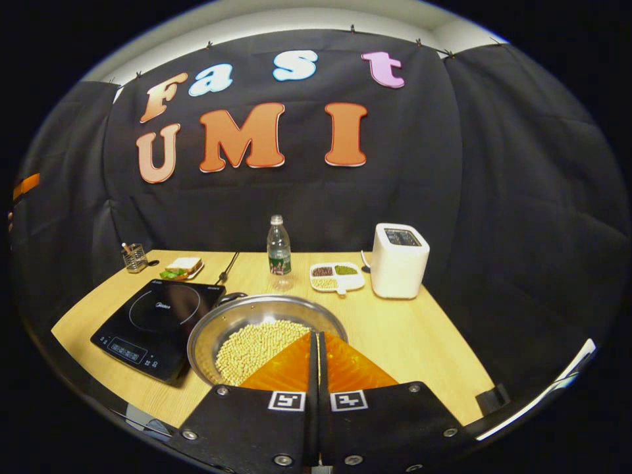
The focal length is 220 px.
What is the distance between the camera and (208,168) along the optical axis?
72.4 cm

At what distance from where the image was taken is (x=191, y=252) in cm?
82.8

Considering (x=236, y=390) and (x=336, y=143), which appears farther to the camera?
(x=336, y=143)

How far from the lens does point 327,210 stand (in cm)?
83.5

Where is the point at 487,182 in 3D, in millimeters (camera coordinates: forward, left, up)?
(602, -677, 250)

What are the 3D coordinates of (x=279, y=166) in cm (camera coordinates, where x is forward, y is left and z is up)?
(76.0, 13.9, 30.8)

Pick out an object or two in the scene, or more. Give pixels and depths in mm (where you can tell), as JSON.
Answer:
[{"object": "wide steel pot", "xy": [235, 317], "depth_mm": 363}, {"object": "wooden table", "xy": [406, 342], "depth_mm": 342}, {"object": "glass cup", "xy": [134, 257]}, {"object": "plate", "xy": [196, 272], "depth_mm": 622}, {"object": "black induction cooktop", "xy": [156, 319], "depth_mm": 321}, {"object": "divided snack tray", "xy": [338, 277], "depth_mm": 595}]

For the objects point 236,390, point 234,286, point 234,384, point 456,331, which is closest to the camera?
point 236,390

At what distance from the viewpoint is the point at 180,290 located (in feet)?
1.45

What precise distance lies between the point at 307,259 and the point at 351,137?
55.9cm

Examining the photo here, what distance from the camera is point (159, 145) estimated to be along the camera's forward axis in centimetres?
66.5

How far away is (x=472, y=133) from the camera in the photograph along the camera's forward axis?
2.012ft

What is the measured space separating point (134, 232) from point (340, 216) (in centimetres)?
107.0

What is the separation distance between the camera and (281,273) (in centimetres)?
54.2

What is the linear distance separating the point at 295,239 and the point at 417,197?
1.822 feet

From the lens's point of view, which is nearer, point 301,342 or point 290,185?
point 301,342

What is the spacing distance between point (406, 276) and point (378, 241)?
0.432 feet

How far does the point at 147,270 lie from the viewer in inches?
24.32
